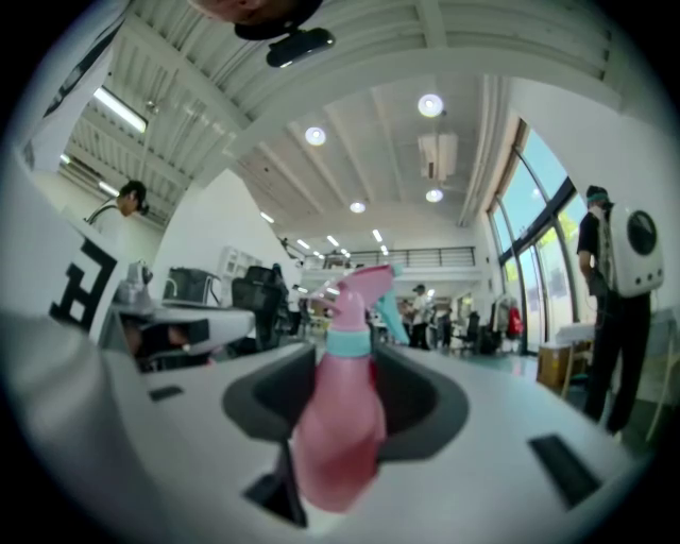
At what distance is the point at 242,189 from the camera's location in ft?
11.37

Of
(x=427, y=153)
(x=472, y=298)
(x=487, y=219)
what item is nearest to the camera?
(x=427, y=153)

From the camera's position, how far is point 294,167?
571.6 cm

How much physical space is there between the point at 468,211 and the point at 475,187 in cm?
120.1

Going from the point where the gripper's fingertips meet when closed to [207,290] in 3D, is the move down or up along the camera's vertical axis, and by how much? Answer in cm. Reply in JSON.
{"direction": "down", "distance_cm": 27.9}

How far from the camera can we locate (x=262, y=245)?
4152 millimetres

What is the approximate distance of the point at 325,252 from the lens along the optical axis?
8419 millimetres

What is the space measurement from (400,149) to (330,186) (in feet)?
10.73

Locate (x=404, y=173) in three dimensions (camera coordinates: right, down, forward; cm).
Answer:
(226.5, -350.8, 527.7)

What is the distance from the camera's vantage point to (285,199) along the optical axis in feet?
23.68

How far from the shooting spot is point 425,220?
608.2 centimetres

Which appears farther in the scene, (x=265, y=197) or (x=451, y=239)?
(x=265, y=197)

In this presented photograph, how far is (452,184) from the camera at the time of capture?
4.55 m

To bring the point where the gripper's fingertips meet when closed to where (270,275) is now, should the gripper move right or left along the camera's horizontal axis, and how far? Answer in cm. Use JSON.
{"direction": "left", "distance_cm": 70.4}

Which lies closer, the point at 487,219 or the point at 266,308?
the point at 266,308

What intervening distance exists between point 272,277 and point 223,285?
2379mm

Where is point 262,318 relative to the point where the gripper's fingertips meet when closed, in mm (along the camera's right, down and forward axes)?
(-758, 433, 1257)

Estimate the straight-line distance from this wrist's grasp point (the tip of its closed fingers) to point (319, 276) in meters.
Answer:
7.76

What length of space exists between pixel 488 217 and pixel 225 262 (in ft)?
25.27

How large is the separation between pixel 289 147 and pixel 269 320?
241.17 inches

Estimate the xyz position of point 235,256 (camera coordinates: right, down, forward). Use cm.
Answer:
(-246.2, -23.1, 318.4)

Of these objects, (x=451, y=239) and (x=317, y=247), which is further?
(x=317, y=247)

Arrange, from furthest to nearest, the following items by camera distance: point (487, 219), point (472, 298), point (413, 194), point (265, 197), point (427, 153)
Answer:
point (265, 197), point (413, 194), point (472, 298), point (487, 219), point (427, 153)

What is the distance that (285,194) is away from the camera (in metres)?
6.96

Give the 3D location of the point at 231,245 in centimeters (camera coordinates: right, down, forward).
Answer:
(-260.9, -48.1, 320.3)

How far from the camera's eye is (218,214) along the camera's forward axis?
9.417 ft

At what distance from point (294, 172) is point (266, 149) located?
60.47 inches
